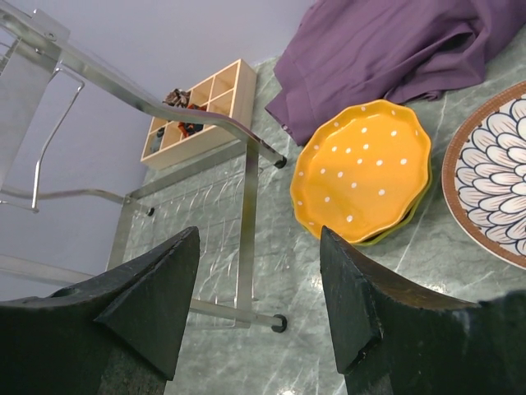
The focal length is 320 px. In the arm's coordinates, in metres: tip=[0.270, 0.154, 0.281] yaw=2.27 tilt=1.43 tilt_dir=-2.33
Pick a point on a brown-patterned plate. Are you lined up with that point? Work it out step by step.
Brown-patterned plate: at (485, 160)
Spot straight below the gripper: (429, 316)
Offset right in the picture ~ 0.094 m
Offset up in the picture ~ 0.140 m
Picture right, in the arm's axes = (cos(yaw), sin(yaw)) = (cos(2.27), sin(2.27)) = (-0.644, 0.765)
Picture up, in the arm's axes = (-sin(yaw), cos(yaw)) = (-0.765, -0.644)
Move = offset right * picture right + offset up * picture up = 0.094 * (-0.644, 0.765) + 0.140 * (-0.765, -0.644) = (-0.168, -0.018) m
Target = tip + move = (0.270, 0.154) + (-0.168, -0.018) = (0.102, 0.136) m
Distance to move = sqrt((-0.168)**2 + (-0.018)**2) = 0.169 m
Lined up (within 0.02 m)? 0.169 >= 0.02, so no
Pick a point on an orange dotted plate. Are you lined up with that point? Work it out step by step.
Orange dotted plate: at (360, 174)
Spot straight below the gripper: (429, 316)
Offset right in the picture ~ -0.038 m
Offset up in the picture ~ 0.173 m
Picture right, in the arm's axes = (cos(yaw), sin(yaw)) = (cos(2.27), sin(2.27)) = (-0.644, 0.765)
Picture up, in the arm's axes = (-sin(yaw), cos(yaw)) = (-0.765, -0.644)
Move = offset right * picture right + offset up * picture up = -0.038 * (-0.644, 0.765) + 0.173 * (-0.765, -0.644) = (-0.108, -0.140) m
Target = tip + move = (0.270, 0.154) + (-0.108, -0.140) = (0.162, 0.014) m
Distance to move = sqrt((-0.108)**2 + (-0.140)**2) = 0.177 m
Lined up (within 0.02 m)? 0.177 >= 0.02, so no
